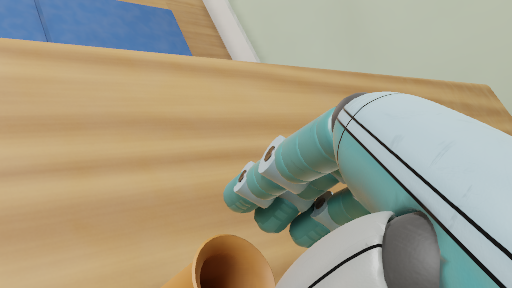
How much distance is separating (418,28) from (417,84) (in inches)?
22.18

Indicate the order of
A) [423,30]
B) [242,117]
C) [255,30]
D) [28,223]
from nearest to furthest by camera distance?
[28,223]
[242,117]
[423,30]
[255,30]

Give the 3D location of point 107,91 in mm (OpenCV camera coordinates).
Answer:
(-121, -43, 377)

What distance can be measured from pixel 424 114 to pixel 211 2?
1867mm

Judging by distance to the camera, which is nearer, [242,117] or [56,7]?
[242,117]

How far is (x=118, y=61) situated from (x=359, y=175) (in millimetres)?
333

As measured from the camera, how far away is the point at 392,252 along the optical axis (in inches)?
3.36

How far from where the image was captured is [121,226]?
0.317 meters

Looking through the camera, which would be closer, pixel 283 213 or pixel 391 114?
pixel 391 114

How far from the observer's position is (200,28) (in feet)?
5.885

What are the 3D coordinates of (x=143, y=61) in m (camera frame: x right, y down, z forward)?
(-0.103, -0.075, 0.422)

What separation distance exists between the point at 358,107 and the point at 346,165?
0.74 inches

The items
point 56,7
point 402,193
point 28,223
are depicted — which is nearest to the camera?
point 402,193

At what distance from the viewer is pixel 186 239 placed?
34.1 cm

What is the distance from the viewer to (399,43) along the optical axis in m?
1.310

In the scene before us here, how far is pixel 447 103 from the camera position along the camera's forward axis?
0.808m

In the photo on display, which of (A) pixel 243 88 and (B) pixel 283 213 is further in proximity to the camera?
(A) pixel 243 88

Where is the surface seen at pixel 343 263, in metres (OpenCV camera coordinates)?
(0.017, 0.023, 0.088)

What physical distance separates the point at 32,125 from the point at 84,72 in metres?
0.072

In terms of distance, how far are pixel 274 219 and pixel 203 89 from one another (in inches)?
9.39

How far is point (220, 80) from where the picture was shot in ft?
1.548

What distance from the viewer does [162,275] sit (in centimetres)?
31.4

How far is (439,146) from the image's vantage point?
0.311 ft
